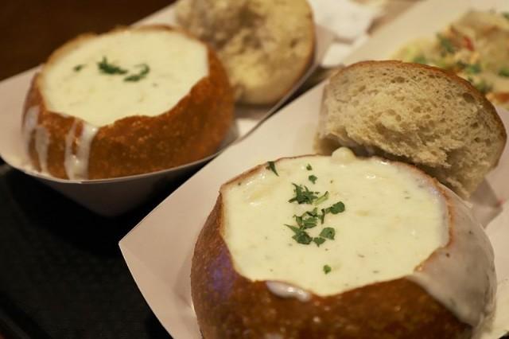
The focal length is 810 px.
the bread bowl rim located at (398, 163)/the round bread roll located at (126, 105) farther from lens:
The round bread roll.
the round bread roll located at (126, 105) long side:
13cm.
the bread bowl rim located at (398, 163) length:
12cm.
